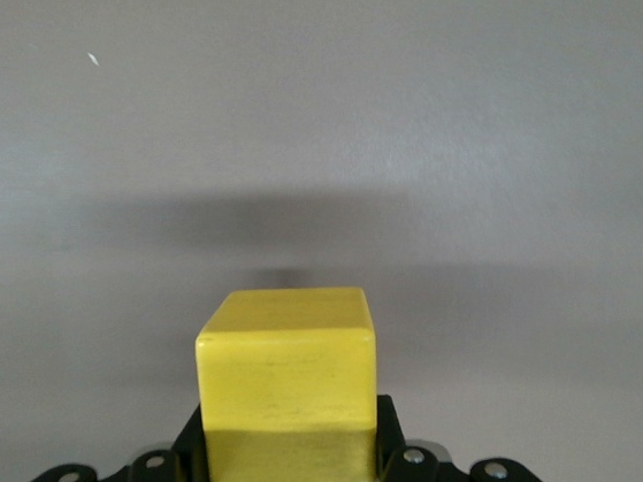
The z-distance from the camera to the block seen at (286, 387) is 119 mm.
The Euclidean distance from point (586, 261) to the block seen at (286, 387) measures 196 mm.
Seen from the camera, point (15, 382) lies at a depth of 278 mm.
The camera sees point (62, 285) at a depth of 267 mm.
The straight-line distance between point (15, 382) and point (129, 244) is 120 mm.
distance from point (481, 421) to point (66, 91) is roughly 303 mm
The depth of point (586, 261) is 238 mm.
